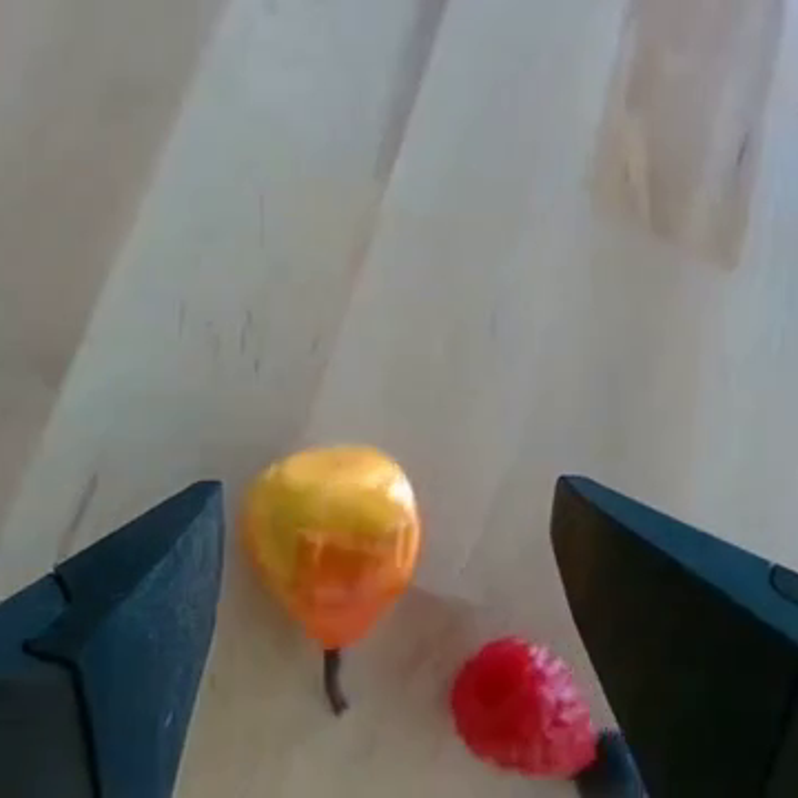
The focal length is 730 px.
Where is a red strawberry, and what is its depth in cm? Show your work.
Position in the image: (524, 708)
Endpoints: (481, 759), (570, 670)
Size in the image = √((570 − 481)² + (759 − 670)²) = 126 px
True size ≈ 2.3 cm
Distance from the camera = focal length × true size / size in the image = 730 × 2.3 / 126 = 13.3 cm
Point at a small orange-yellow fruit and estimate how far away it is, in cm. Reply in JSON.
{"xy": [331, 544], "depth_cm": 11.9}
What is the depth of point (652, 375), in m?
0.17
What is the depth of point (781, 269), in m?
0.18
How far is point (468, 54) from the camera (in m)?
0.17
